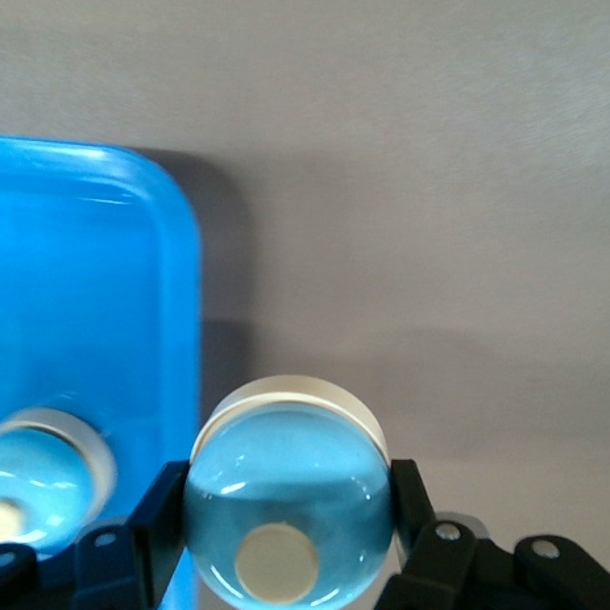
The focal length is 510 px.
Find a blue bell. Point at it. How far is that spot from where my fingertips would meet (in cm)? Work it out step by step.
Where the fingertips would meet: pixel (289, 481), depth ≈ 16.4 cm
Blue bell: pixel (289, 506), depth ≈ 11.8 cm
Ahead = object depth − fingertip depth = 11.8 − 16.4 = -4.6 cm
Right of the fingertips ≈ 0.3 cm
Down from the fingertips ≈ -1.1 cm
Total distance = √(ahead² + right² + down²) = √((-4.6)² + 0.3² + (-1.1)²) = 4.7 cm
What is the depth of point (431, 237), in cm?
21.6
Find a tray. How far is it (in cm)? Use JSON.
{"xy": [44, 308], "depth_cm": 23.4}
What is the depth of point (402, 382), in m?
0.235
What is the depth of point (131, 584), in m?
0.090
